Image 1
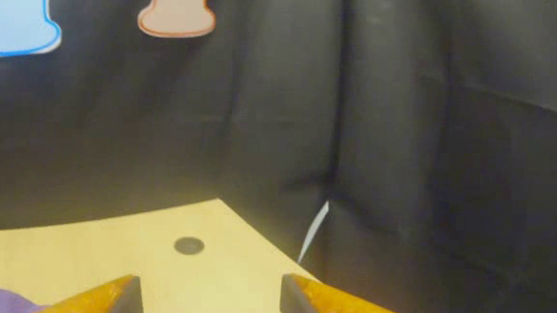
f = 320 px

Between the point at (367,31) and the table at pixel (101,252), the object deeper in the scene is the point at (367,31).
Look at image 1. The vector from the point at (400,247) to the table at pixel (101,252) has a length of 24 inches.
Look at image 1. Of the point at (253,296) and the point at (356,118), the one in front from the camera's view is the point at (253,296).
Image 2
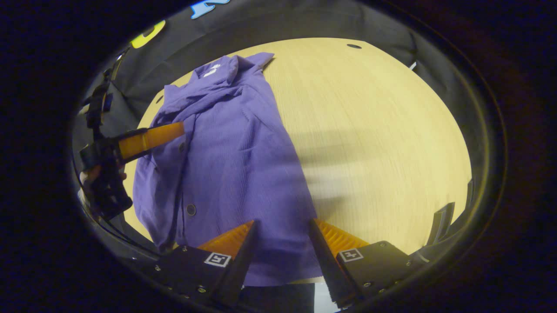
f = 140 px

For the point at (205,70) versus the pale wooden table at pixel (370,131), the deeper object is the point at (205,70).
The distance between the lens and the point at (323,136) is 7 inches.
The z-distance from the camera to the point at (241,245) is 4 inches.
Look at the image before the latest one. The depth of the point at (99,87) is 18 inches.
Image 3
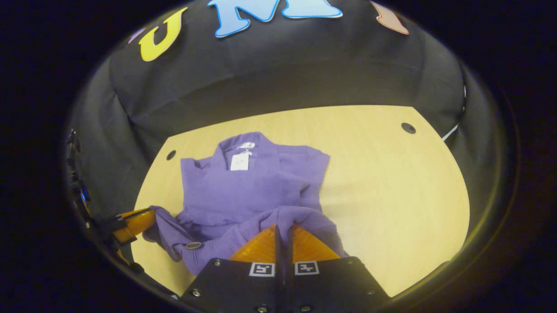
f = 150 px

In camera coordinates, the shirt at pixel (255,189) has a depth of 11 inches.
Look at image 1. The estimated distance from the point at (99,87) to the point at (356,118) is 21 inches.
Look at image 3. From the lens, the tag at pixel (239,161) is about 14 inches away.
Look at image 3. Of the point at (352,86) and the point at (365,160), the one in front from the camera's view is the point at (365,160).
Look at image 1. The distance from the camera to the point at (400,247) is 25 inches.
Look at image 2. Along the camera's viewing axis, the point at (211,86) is 9 inches out.
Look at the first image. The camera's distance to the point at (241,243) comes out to 21 inches.
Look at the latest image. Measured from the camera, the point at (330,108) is 18 inches away.
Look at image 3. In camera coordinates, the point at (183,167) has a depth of 13 inches.
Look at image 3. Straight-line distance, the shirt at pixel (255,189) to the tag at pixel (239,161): 4 inches.
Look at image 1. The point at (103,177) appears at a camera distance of 20 inches.
